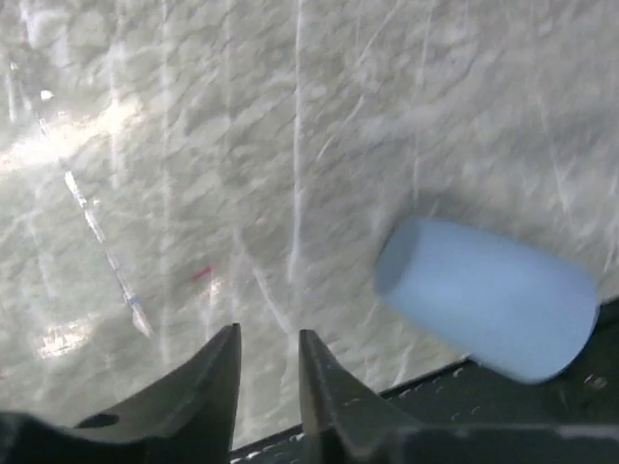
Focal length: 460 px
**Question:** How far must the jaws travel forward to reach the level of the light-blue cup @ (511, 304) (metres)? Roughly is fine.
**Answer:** approximately 0.06 m

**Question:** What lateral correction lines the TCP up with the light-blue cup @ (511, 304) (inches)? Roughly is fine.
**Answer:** right: 5 in

